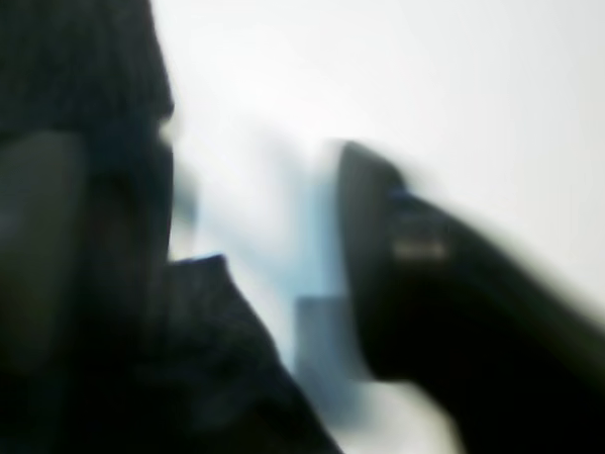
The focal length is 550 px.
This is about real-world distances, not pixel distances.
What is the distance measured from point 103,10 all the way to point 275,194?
0.064 m

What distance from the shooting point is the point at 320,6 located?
15.5 centimetres

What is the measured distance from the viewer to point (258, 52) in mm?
152

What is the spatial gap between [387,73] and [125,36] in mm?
72

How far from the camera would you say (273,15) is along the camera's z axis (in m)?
0.153

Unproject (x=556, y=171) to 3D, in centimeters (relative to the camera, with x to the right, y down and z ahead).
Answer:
(6.6, -1.5, 16.5)

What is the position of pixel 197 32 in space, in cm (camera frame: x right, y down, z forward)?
(-2.9, -5.3, 14.9)

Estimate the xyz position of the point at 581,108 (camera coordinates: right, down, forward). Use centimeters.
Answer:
(7.3, -3.2, 16.7)

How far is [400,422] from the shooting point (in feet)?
0.493

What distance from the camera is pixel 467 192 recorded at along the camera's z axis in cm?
16.0

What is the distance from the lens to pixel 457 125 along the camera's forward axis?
161mm

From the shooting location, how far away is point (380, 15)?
158 millimetres

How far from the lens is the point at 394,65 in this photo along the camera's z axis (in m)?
0.159

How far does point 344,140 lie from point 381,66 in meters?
0.023

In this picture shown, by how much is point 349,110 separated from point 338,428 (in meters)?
0.083

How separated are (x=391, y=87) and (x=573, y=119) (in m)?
0.050

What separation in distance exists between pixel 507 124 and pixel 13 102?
129mm

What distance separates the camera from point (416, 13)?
6.28 inches
